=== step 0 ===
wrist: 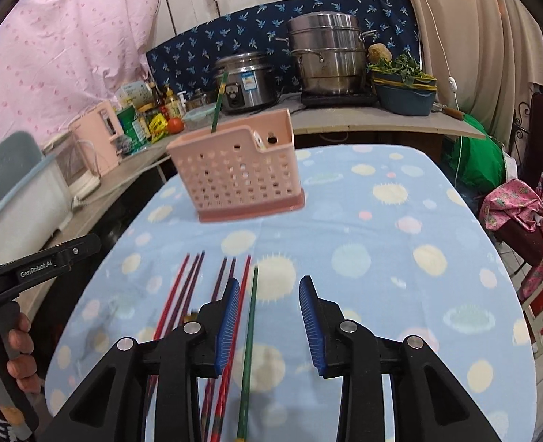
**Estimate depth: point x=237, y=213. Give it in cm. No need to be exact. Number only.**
37

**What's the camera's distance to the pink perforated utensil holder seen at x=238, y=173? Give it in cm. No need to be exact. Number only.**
32

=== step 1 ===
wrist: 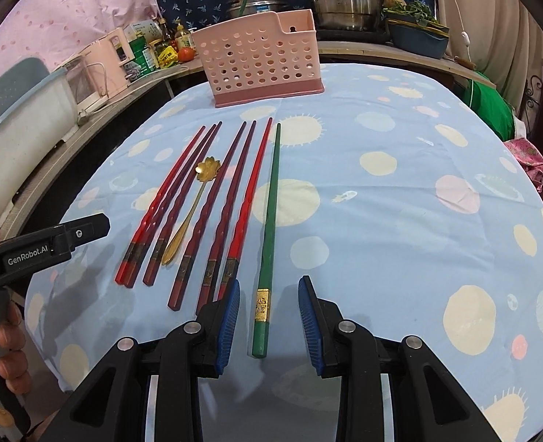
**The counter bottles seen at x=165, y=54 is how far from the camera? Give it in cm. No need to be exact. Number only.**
75

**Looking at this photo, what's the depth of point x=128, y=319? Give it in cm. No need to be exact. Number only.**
13

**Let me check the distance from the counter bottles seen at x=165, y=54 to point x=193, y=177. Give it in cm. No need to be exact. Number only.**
100

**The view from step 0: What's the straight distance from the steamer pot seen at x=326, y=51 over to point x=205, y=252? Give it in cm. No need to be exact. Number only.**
71

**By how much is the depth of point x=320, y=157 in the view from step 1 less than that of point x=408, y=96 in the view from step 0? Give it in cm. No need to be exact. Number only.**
32

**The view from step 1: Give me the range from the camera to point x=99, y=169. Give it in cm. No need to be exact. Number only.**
32

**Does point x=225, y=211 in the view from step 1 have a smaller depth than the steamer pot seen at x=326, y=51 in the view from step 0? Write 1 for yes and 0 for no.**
1

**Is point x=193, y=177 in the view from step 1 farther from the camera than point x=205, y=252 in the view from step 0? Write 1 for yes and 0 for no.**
0

